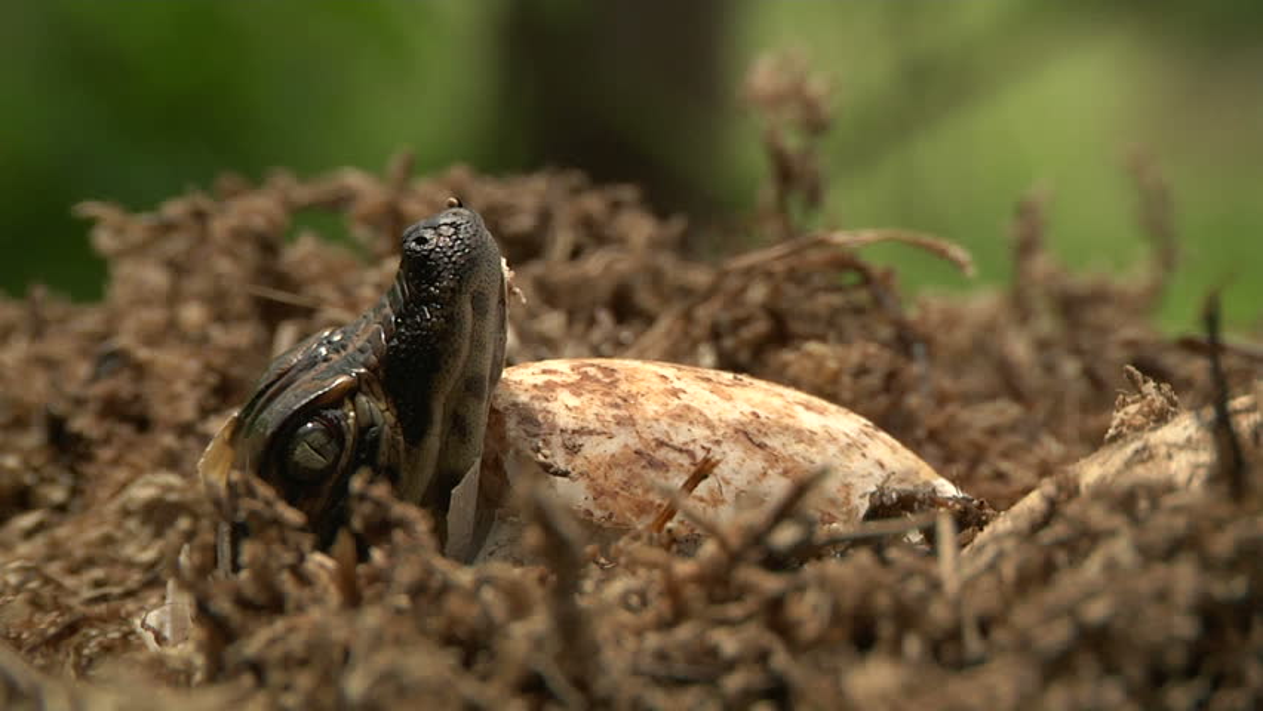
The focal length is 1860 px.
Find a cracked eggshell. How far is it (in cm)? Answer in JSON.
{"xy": [670, 434], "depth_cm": 16.0}
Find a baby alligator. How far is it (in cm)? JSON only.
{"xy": [383, 385], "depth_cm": 15.7}
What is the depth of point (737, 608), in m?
0.132
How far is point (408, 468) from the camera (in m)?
0.156
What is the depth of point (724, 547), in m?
0.134
